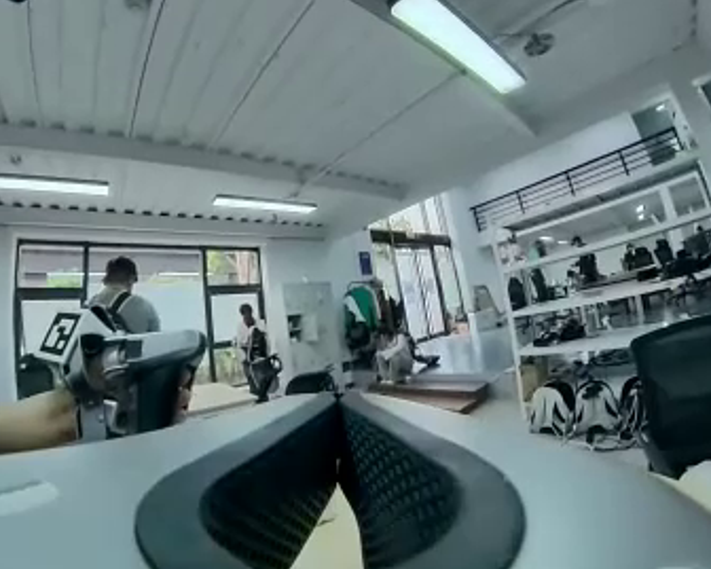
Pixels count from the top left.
Query: Which is nearer in depth, pixel <231, 341> or pixel <212, 130>?
(1) pixel <212, 130> (2) pixel <231, 341>
Result: (1)
Query: Which one is farther, camera-wise: pixel <231, 9> or pixel <610, 81>?
(1) pixel <610, 81> (2) pixel <231, 9>
Result: (1)
Query: From the camera's point of view, is pixel <333, 100> or pixel <274, 20> farther away?
(1) pixel <333, 100> (2) pixel <274, 20>
Result: (1)
Query: How far from the camera would you say pixel <125, 24> is?
(1) 0.58 meters (2) 1.11 meters (3) 2.14 meters
Result: (2)
Query: Next, the distance between pixel <610, 81> and pixel <231, 9>.
(1) 5.95 meters (2) 3.32 meters
Result: (2)
